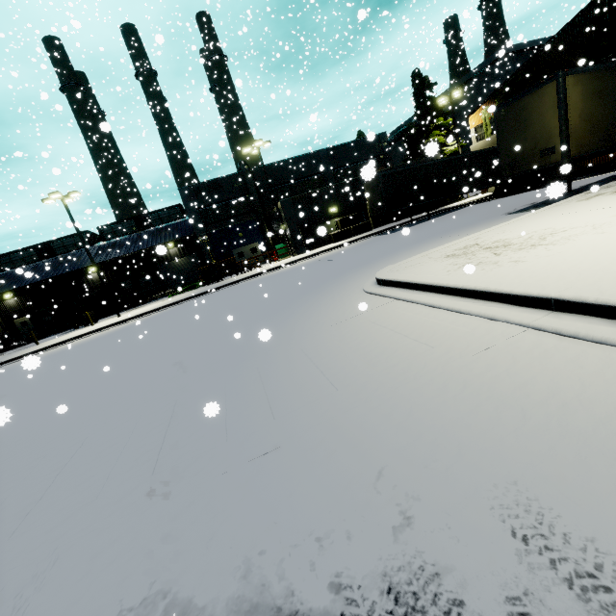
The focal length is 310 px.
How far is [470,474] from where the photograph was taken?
213cm

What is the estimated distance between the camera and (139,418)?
4.88 metres

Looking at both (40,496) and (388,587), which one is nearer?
(388,587)

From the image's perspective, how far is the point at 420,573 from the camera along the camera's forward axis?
1.67 metres

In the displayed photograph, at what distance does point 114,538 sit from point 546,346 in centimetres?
449

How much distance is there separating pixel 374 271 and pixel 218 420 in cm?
769

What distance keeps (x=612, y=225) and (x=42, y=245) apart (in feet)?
167

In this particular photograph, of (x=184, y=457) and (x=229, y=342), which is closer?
(x=184, y=457)

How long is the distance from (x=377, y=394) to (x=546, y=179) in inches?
1259

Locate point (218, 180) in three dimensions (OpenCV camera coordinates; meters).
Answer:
(-9.55, -13.68, 33.03)

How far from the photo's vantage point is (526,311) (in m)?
4.02

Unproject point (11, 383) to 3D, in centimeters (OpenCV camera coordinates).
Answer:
(-1172, 298, 1216)

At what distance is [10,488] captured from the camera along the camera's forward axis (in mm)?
4020

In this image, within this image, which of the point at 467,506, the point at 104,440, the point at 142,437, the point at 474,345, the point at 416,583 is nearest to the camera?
the point at 416,583

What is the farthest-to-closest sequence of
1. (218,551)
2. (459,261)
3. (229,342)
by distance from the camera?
1. (229,342)
2. (459,261)
3. (218,551)

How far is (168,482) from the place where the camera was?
3.12 metres

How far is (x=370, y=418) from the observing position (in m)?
3.07

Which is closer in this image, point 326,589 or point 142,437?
point 326,589

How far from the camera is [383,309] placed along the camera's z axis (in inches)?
244

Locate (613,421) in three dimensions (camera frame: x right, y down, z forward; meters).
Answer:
(2.16, 0.80, 2.17)

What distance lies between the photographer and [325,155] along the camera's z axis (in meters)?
35.5

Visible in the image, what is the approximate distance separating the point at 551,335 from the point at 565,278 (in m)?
1.23

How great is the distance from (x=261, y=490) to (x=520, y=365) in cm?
276
